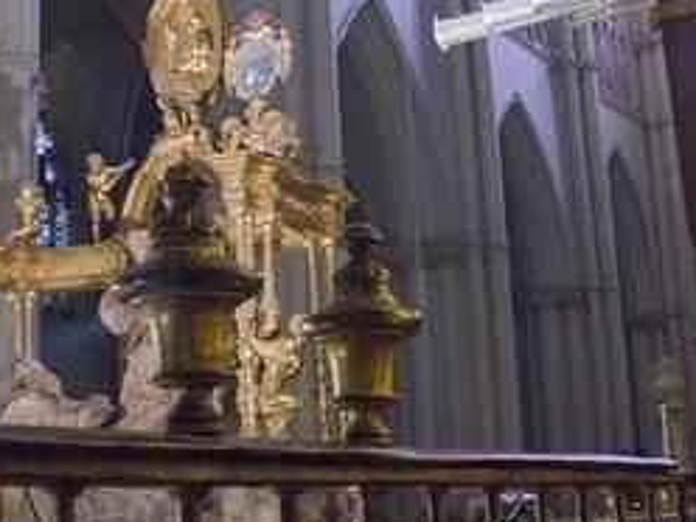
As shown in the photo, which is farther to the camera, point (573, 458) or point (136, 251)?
point (136, 251)

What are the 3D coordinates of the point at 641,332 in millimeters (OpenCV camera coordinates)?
(5827, 1427, 28241)

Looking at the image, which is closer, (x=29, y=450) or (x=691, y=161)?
(x=29, y=450)

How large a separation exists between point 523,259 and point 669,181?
5345 mm

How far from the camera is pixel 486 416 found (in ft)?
66.4

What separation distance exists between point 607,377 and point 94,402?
1529 cm

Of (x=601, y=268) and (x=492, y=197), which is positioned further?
(x=601, y=268)

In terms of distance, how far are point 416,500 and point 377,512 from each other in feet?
51.3

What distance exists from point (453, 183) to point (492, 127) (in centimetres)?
113

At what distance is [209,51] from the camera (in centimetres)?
1198

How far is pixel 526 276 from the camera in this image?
83.5 ft

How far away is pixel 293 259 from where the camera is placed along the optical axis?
16.0 metres

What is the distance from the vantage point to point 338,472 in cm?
212

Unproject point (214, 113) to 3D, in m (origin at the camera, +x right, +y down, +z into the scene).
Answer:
(-1.59, -1.78, 17.68)

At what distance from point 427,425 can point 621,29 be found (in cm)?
1241

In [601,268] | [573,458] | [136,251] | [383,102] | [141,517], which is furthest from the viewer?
[601,268]

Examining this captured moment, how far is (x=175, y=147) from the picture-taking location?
38.1 ft

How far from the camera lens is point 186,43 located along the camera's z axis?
12.0 meters

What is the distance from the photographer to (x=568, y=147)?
25.2 metres

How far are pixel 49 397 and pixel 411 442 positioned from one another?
9769 mm

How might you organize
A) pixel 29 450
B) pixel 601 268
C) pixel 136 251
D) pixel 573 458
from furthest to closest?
pixel 601 268 > pixel 136 251 > pixel 573 458 > pixel 29 450

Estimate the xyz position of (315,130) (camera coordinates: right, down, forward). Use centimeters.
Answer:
(-36, -152, 1695)

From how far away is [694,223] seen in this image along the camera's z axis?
119 inches
